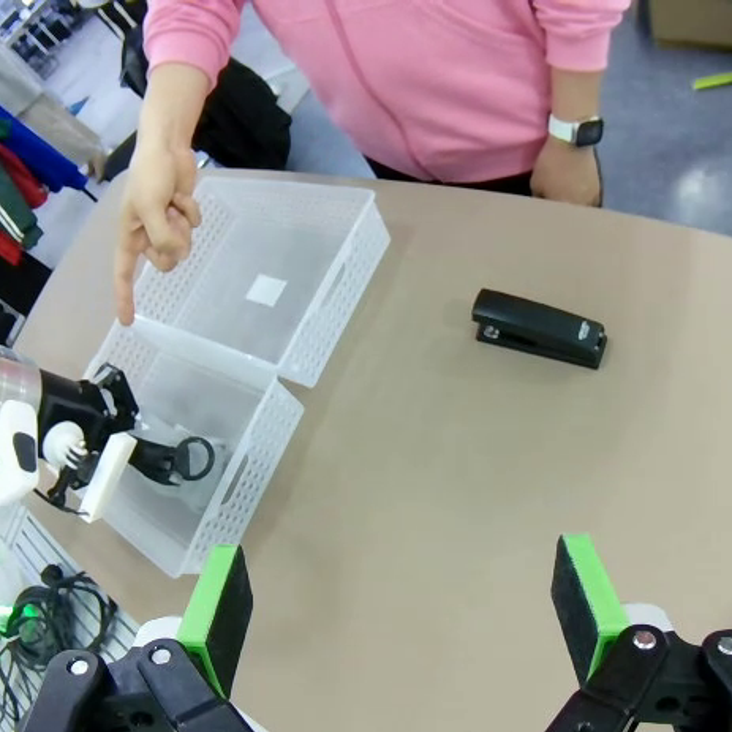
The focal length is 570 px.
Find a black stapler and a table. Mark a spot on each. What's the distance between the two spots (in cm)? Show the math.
Black stapler: pixel (538, 326), depth ≈ 46.7 cm
Table: pixel (520, 476), depth ≈ 47.1 cm
Difference in the image plane ≈ 12.7 cm
Depth difference = 47.1 - 46.7 = 0.4 cm
Distance = √(difference in the image plane² + depth difference²) = √(12.7² + 0.4²) = 12.7 cm
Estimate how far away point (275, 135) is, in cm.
206.7
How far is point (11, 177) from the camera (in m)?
1.559
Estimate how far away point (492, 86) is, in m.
0.533
